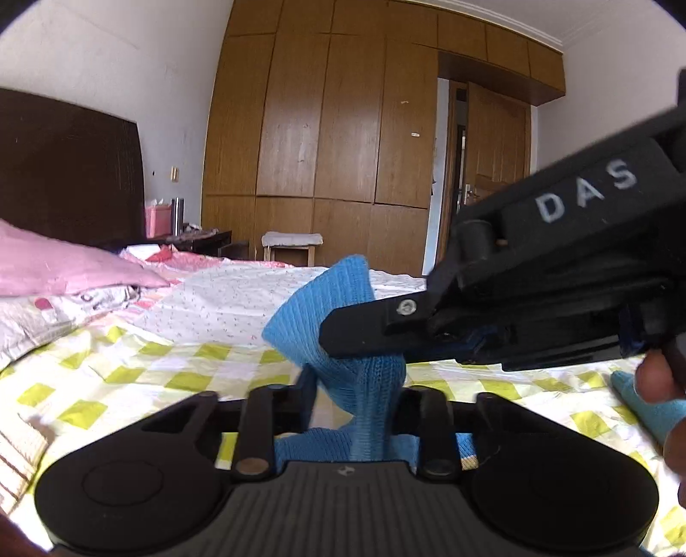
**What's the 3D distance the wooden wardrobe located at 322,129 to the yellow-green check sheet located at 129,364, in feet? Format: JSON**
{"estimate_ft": 7}

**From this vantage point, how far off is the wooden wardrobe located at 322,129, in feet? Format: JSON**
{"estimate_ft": 7}

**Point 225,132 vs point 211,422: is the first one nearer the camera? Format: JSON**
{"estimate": false}

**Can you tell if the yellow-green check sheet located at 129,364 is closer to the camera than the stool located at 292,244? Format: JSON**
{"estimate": true}

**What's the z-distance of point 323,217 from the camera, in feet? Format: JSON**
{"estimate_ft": 7}

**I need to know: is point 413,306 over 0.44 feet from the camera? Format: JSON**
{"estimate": false}

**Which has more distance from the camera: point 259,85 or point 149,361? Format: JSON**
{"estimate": "point 259,85"}

